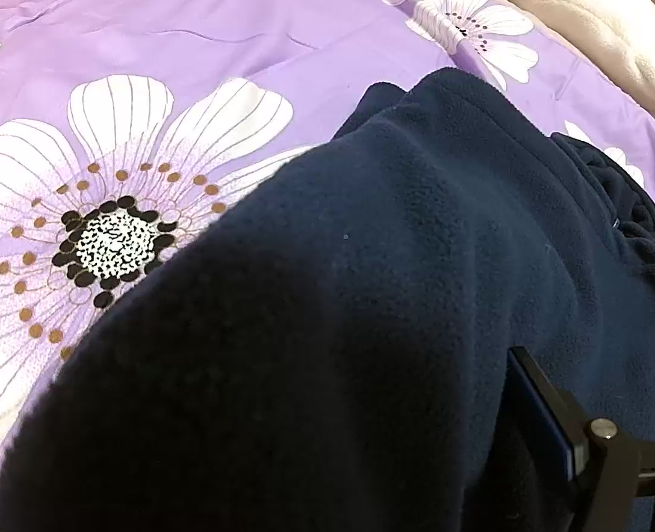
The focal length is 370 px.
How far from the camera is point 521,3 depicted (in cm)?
41.4

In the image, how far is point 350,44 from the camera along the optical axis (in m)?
0.264

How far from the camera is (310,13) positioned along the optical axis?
11.00 inches

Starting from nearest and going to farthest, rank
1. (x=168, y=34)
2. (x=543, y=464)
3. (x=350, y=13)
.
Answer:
1. (x=543, y=464)
2. (x=168, y=34)
3. (x=350, y=13)

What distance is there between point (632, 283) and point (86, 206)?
9.86 inches

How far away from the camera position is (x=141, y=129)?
15.3 centimetres

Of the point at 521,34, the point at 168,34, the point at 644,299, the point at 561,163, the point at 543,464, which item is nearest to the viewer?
the point at 543,464

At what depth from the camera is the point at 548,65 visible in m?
0.364

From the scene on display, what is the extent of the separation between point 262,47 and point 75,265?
0.189m

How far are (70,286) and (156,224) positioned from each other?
0.042 m

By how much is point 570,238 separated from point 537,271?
0.124 ft

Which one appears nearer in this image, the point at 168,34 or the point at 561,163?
the point at 561,163

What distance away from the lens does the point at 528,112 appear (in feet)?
1.041

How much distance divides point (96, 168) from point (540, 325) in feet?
0.602

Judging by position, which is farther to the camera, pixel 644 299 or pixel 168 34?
pixel 168 34

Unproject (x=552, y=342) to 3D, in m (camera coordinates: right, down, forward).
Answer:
(0.076, 0.027, 0.107)

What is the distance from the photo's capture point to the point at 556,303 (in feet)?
0.364

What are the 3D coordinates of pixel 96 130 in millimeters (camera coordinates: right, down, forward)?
(-113, -62, 143)

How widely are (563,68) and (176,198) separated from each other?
1.592 feet

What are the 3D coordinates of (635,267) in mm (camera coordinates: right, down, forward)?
(163, 2, 147)

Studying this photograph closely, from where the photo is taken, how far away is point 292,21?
0.257 m

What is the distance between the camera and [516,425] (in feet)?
0.268

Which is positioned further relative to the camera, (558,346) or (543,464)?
(558,346)
